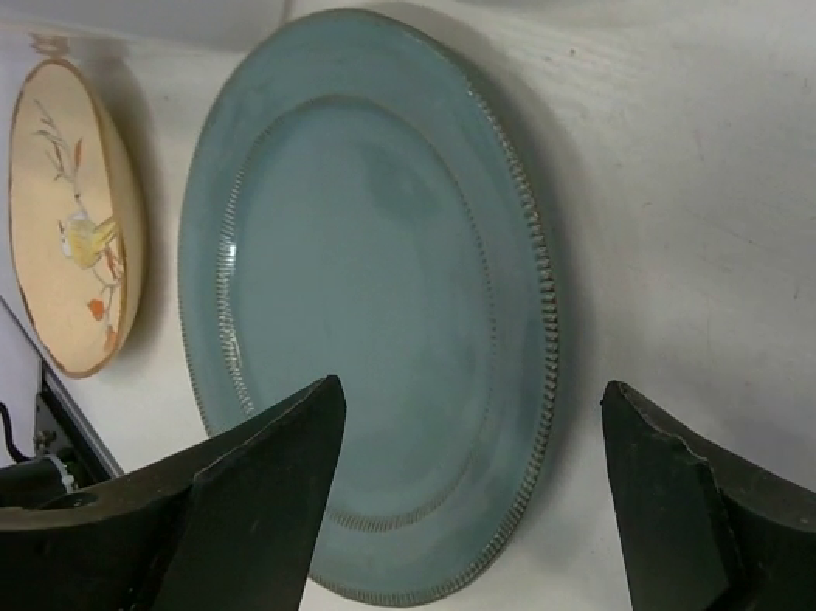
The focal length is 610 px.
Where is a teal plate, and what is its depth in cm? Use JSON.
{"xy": [363, 241], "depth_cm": 24.1}
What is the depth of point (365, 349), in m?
0.248
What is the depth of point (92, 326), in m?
0.407
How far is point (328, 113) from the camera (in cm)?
23.3
